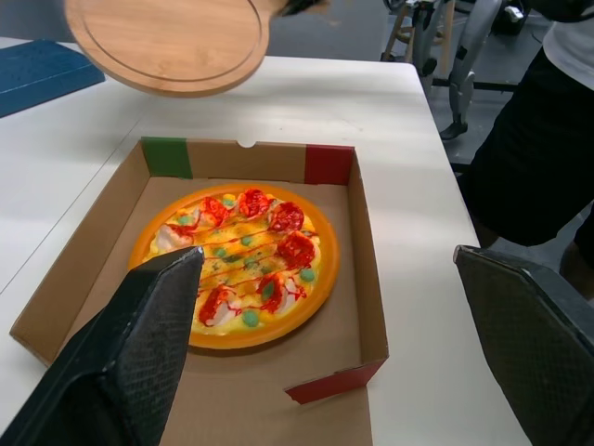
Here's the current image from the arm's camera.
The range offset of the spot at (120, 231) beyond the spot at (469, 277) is 23 centimetres.
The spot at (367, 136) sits 45 centimetres from the camera.
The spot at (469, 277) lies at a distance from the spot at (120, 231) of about 31 centimetres.
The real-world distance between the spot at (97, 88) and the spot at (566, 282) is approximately 61 centimetres.
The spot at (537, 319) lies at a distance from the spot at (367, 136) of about 41 centimetres.
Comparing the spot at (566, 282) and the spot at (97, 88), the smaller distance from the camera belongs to the spot at (566, 282).
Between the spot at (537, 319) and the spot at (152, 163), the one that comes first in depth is the spot at (537, 319).
